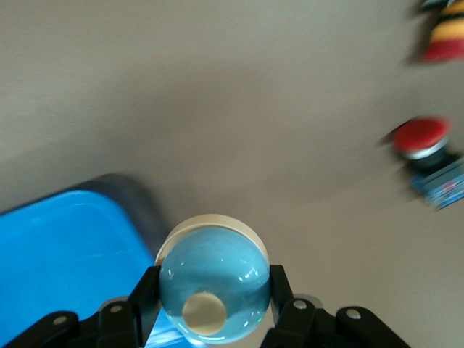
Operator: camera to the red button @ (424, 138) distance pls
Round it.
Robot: 22cm
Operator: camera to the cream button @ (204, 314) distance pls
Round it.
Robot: 12cm
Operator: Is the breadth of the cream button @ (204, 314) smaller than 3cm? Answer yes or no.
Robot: Yes
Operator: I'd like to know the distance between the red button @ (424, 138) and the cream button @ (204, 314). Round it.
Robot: 22cm
